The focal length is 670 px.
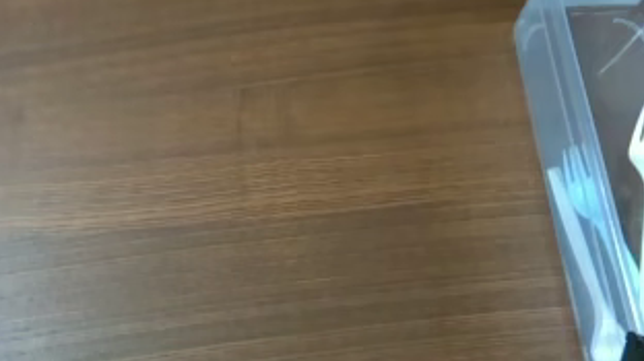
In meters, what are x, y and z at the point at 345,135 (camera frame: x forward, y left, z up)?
(0.495, -0.017, 0.034)

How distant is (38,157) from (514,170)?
13.65 inches

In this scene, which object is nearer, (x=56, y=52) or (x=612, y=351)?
(x=612, y=351)

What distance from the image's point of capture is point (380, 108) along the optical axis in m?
0.503

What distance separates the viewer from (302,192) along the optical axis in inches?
18.92

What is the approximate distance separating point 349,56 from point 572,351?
10.24 inches

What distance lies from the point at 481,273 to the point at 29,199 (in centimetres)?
32.1

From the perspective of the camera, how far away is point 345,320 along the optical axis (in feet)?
1.491

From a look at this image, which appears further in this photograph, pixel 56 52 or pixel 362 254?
pixel 56 52

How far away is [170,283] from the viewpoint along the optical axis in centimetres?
45.7

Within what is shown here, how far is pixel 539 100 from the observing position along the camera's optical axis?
1.651ft

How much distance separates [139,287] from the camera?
0.456 meters

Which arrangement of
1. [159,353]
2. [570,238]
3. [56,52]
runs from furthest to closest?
[56,52] → [570,238] → [159,353]

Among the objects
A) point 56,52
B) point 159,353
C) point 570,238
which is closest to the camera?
point 159,353

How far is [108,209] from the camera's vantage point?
471mm

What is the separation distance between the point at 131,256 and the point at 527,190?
11.15 inches

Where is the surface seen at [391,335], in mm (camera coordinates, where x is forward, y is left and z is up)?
(453, -45, -101)

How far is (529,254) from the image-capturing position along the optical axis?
47.3 cm

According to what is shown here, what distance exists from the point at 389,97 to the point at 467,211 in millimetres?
102

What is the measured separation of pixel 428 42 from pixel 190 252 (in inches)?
9.50

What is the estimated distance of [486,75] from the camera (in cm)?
51.4

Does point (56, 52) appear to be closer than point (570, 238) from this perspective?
No

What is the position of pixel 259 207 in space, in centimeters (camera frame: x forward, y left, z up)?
(47.6, 4.5, -1.8)
